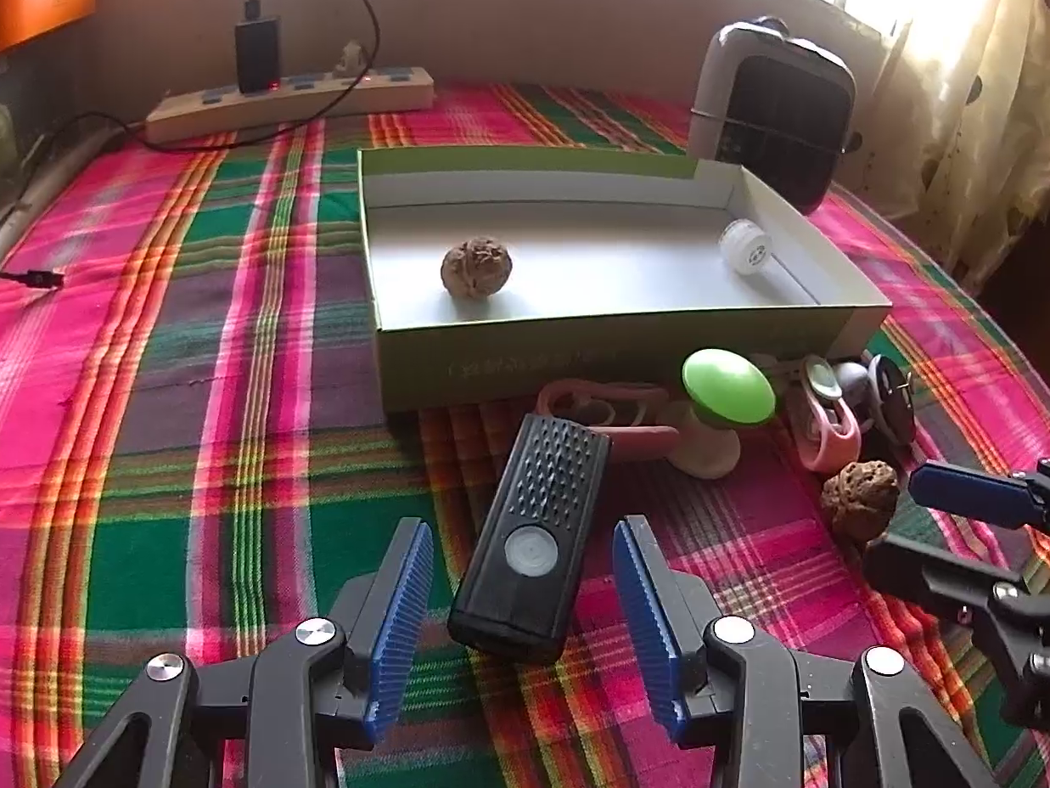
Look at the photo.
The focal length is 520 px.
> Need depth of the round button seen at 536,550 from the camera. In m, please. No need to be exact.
Around 0.12 metres.
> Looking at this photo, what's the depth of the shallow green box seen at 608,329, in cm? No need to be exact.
The shallow green box seen at 608,329 sits about 17 centimetres away.
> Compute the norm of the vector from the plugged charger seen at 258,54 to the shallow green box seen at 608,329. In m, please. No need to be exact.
Estimated: 0.40 metres.
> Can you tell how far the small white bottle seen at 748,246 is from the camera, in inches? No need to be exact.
Its depth is about 10 inches.
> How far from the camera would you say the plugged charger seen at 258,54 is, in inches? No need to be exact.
13 inches.
